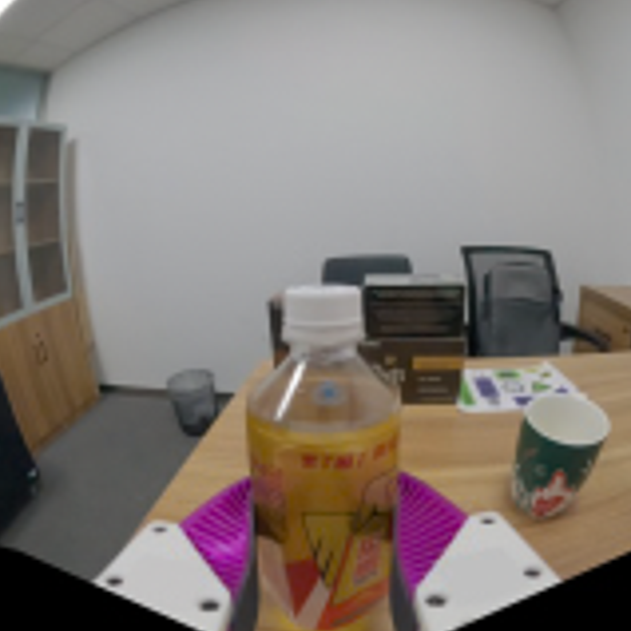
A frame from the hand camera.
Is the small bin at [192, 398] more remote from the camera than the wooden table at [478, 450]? yep
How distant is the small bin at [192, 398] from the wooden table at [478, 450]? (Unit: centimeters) about 153.0 centimeters
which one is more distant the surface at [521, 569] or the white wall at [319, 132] the white wall at [319, 132]
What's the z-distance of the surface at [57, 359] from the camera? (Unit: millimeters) about 1636 millimeters
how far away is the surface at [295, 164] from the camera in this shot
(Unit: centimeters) about 153.2 centimeters
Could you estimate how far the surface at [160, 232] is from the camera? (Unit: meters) about 1.728 meters
